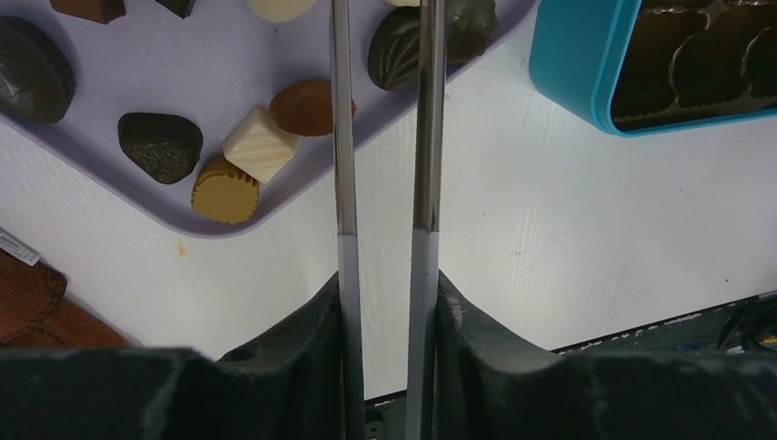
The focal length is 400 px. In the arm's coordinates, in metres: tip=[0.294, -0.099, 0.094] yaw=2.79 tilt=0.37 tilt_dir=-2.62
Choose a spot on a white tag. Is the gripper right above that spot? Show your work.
White tag: pixel (12, 245)
Going straight down, the gripper lands at: (353, 170)
Offset right in the picture ≈ -0.167 m
Offset up in the picture ≈ -0.015 m
Picture right, in the arm's axes = (cos(yaw), sin(yaw)) = (cos(2.79), sin(2.79)) = (-0.939, 0.344)
Picture up, in the arm's axes = (-sin(yaw), cos(yaw)) = (-0.344, -0.939)
Move = offset right × picture right + offset up × picture up = -0.167 × (-0.939, 0.344) + (-0.015) × (-0.344, -0.939) = (0.162, -0.043) m
Goal = tip + move = (0.294, -0.099) + (0.162, -0.043) = (0.456, -0.142) m
Length of the move = √(0.162² + (-0.043)²) = 0.168 m
Lined up (within 0.02 m)? 0.168 ≥ 0.02, so no
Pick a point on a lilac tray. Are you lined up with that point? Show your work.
Lilac tray: pixel (195, 68)
Going straight down, the gripper lands at: (353, 170)
Offset right in the picture ≈ -0.064 m
Offset up in the picture ≈ 0.059 m
Picture right, in the arm's axes = (cos(yaw), sin(yaw)) = (cos(2.79), sin(2.79)) = (-0.939, 0.344)
Picture up, in the arm's axes = (-sin(yaw), cos(yaw)) = (-0.344, -0.939)
Move = offset right × picture right + offset up × picture up = -0.064 × (-0.939, 0.344) + 0.059 × (-0.344, -0.939) = (0.040, -0.077) m
Goal = tip + move = (0.294, -0.099) + (0.040, -0.077) = (0.334, -0.176) m
Length of the move = √(0.040² + (-0.077)²) = 0.087 m
Lined up (within 0.02 m)? 0.087 ≥ 0.02, so no
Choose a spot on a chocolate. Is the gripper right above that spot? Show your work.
Chocolate: pixel (36, 72)
Going straight down, the gripper lands at: (353, 170)
Offset right in the picture ≈ -0.111 m
Offset up in the picture ≈ 0.066 m
Picture right, in the arm's axes = (cos(yaw), sin(yaw)) = (cos(2.79), sin(2.79)) = (-0.939, 0.344)
Picture up, in the arm's axes = (-sin(yaw), cos(yaw)) = (-0.344, -0.939)
Move = offset right × picture right + offset up × picture up = -0.111 × (-0.939, 0.344) + 0.066 × (-0.344, -0.939) = (0.082, -0.100) m
Goal = tip + move = (0.294, -0.099) + (0.082, -0.100) = (0.376, -0.199) m
Length of the move = √(0.082² + (-0.100)²) = 0.129 m
Lined up (within 0.02 m)? 0.129 ≥ 0.02, so no
